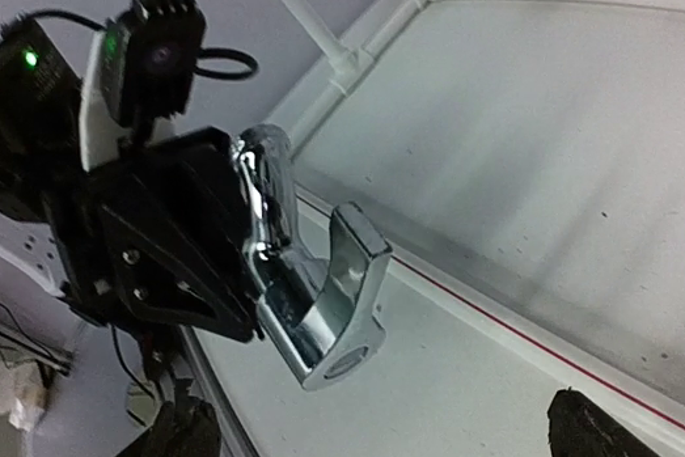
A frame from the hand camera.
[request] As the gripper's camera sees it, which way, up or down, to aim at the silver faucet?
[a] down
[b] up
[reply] b
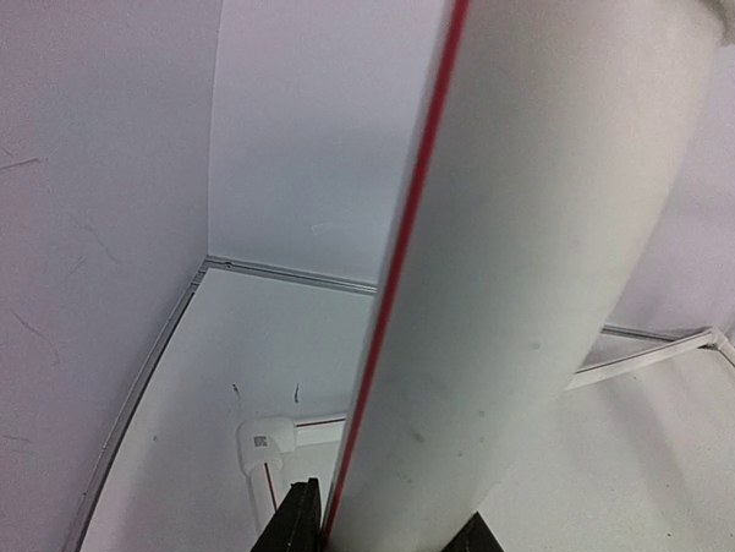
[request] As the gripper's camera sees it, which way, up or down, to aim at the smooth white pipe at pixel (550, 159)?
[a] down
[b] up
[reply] b
